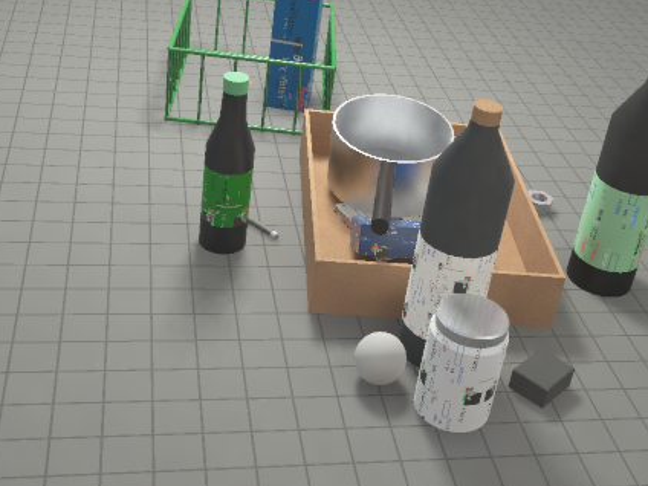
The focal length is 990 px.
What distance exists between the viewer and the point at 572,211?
1.468 m

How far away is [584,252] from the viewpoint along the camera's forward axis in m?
1.275

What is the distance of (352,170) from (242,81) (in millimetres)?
241

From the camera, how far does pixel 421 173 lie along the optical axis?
1.321 meters

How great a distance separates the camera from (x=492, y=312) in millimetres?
1008

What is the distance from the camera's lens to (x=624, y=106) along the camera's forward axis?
118.7 centimetres

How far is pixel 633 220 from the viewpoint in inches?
48.13

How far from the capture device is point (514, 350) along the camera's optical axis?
1.168m

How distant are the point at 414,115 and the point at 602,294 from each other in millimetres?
375

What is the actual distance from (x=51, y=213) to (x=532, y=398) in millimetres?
648

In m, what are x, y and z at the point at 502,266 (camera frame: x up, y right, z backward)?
(-0.032, 0.237, -1.312)

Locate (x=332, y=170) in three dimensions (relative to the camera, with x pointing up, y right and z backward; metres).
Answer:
(0.101, 0.012, -1.377)

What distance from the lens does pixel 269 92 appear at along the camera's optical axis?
162.4 centimetres

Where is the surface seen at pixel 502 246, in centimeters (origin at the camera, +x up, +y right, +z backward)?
(-0.5, 24.4, -135.4)

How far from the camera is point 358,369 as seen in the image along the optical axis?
3.516 feet
